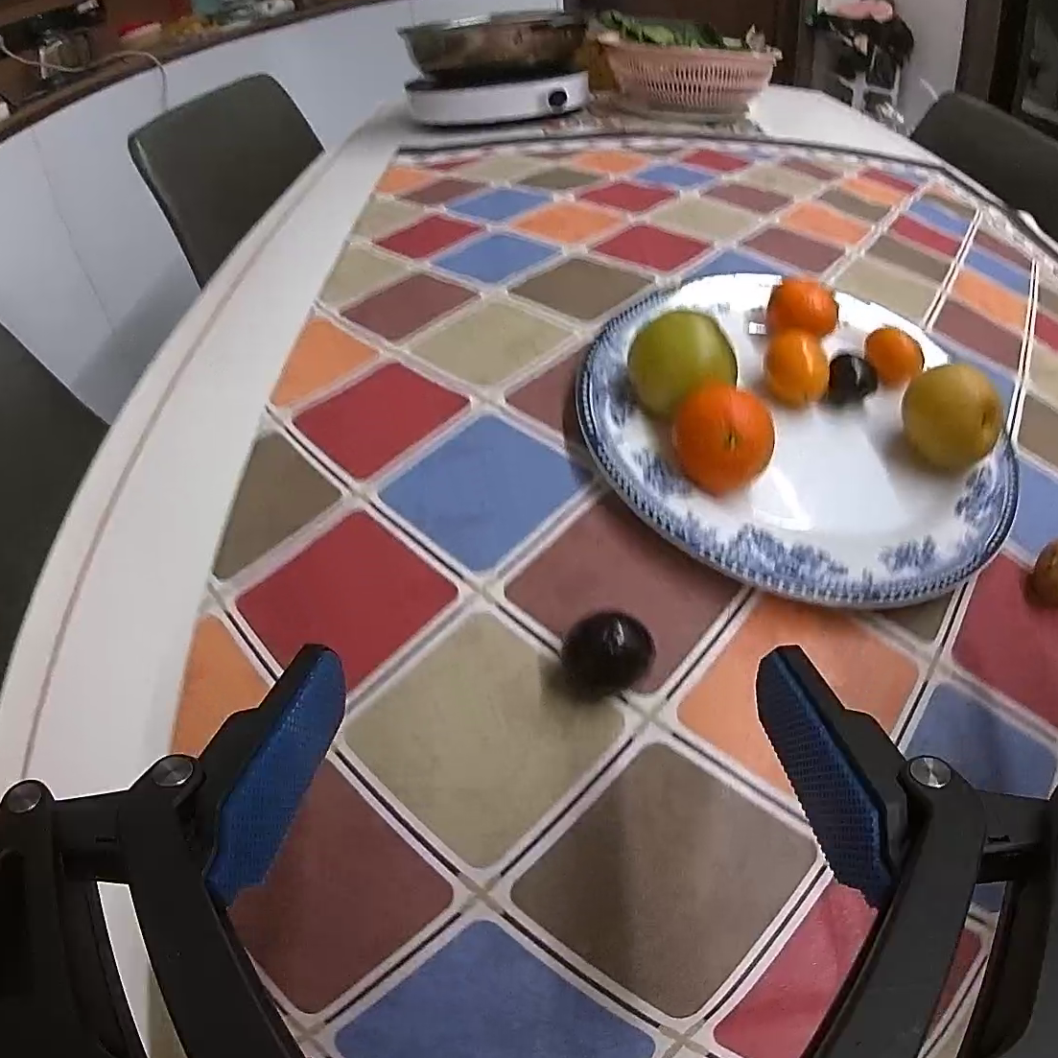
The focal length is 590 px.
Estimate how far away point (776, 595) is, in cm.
20.1
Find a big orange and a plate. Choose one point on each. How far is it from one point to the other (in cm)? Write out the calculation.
Big orange: at (725, 433), depth: about 20.8 cm
Plate: at (847, 519), depth: about 21.7 cm
Offset in the image plane: about 6.5 cm
Depth offset = 21.7 - 20.8 = 0.9 cm
Total distance = sqrt(offset in the image plane^2 + depth offset^2) = sqrt(6.5^2 + 0.9^2) = 6.6 cm
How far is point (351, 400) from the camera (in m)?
0.286
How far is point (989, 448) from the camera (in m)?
0.207
